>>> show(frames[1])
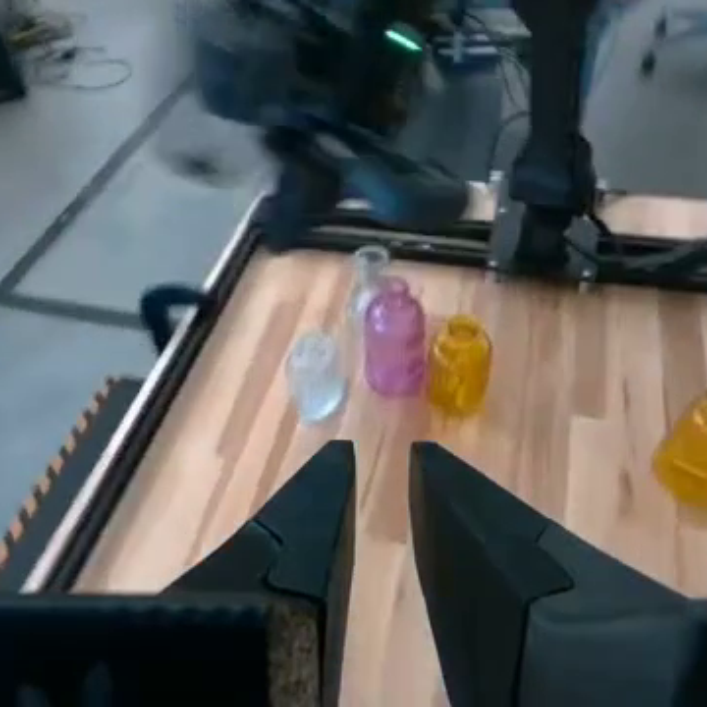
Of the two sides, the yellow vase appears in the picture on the right.
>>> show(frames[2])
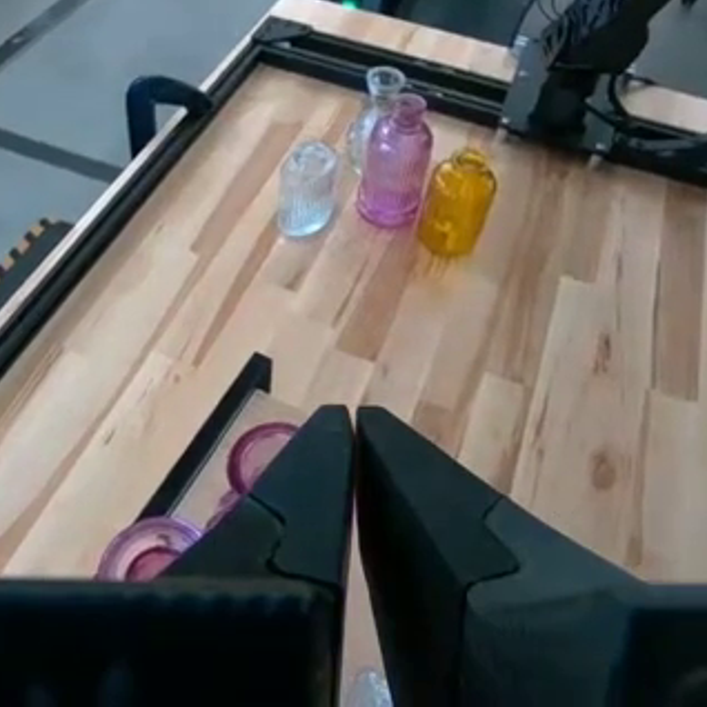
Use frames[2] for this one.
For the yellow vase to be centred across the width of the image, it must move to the left.
